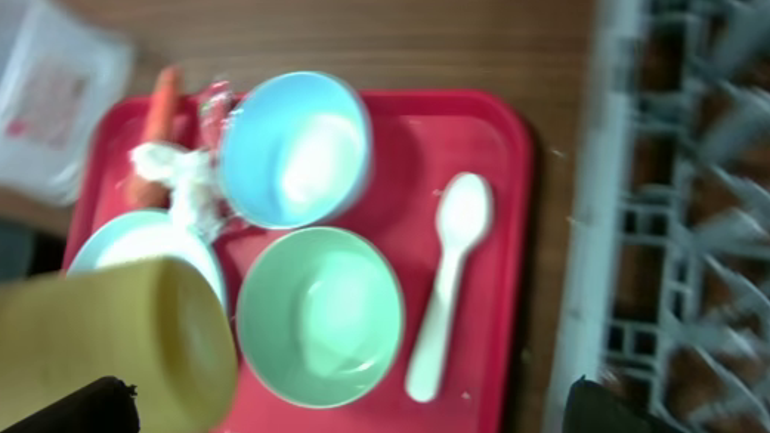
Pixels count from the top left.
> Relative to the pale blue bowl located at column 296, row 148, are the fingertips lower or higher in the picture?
lower
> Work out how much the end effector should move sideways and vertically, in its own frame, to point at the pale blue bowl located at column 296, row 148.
1.7 in left, 1.3 in down
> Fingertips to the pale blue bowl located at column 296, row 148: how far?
~12.4 in
